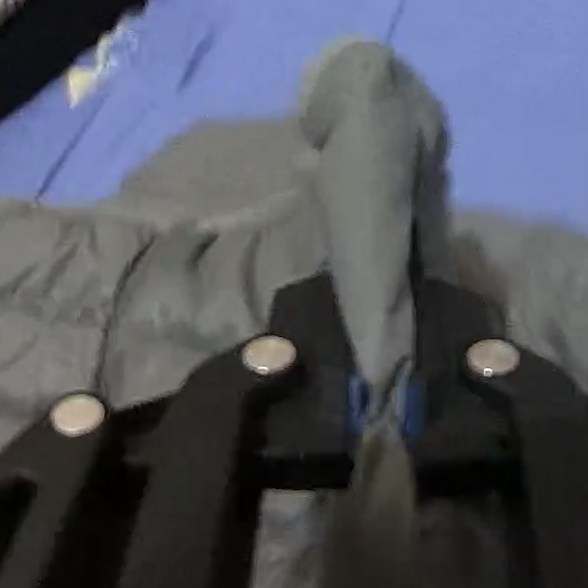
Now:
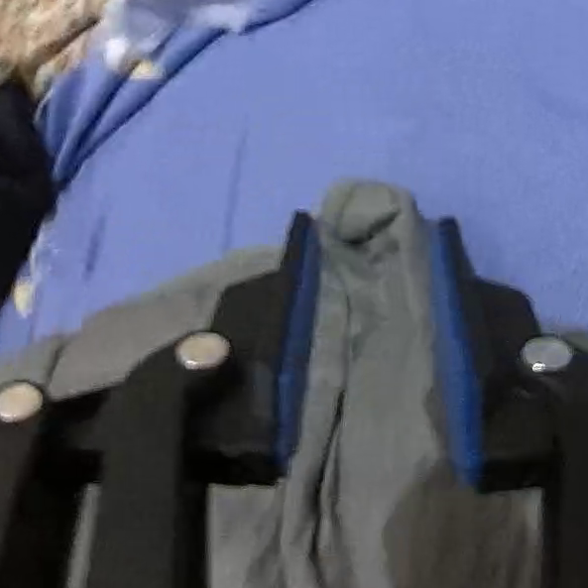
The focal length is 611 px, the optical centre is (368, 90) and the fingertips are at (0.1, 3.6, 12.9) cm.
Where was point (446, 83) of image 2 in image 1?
out of view
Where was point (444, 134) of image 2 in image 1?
out of view
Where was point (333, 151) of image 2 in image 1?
[497, 57]
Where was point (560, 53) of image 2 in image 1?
out of view
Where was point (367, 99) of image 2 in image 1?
[553, 21]
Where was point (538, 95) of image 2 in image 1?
out of view
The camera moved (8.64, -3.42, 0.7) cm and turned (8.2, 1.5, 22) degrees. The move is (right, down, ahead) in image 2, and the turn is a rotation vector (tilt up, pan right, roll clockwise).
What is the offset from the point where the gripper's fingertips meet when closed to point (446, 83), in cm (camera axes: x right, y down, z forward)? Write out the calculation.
In image 1: out of view, so can't triangulate
Depth by eye: about 30.8 cm
Right of the camera = (x - centre x) * depth / focal length = (446 - 368) * 30.8 / 611 = 3.9 cm
Down from the camera = (y - centre y) * depth / focal length = (83 - 90) * 30.8 / 611 = -0.4 cm
From the fingertips = (right, down, depth) - fingertips = (3.9, -0.4, 30.8) - (0.1, 3.6, 12.9) = (3.8, -4.0, 17.9) cm
Is that point where the fingertips would close? no
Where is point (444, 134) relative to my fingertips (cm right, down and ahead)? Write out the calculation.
In image 1: out of view, so can't triangulate
Depth by eye: about 28.7 cm
Right of the camera = (x - centre x) * depth / focal length = (444 - 368) * 28.7 / 611 = 3.6 cm
Down from the camera = (y - centre y) * depth / focal length = (134 - 90) * 28.7 / 611 = 2.1 cm
From the fingertips = (right, down, depth) - fingertips = (3.6, 2.1, 28.7) - (0.1, 3.6, 12.9) = (3.5, -1.5, 15.8) cm
Is that point where the fingertips would close? no
